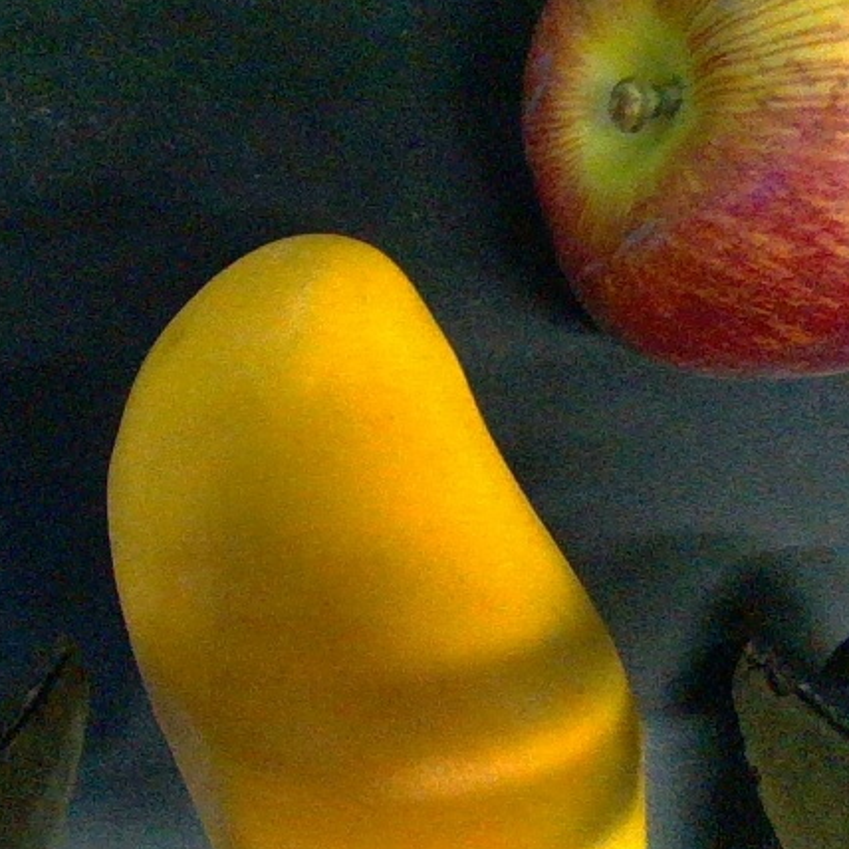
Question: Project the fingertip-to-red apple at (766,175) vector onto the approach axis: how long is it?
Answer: I'd say 1.4 cm.

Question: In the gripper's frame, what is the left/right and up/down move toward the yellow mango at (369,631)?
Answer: 0.4 cm left and 1.3 cm up, roughly.

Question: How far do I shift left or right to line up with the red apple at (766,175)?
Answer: Best guess: 3.9 cm right.

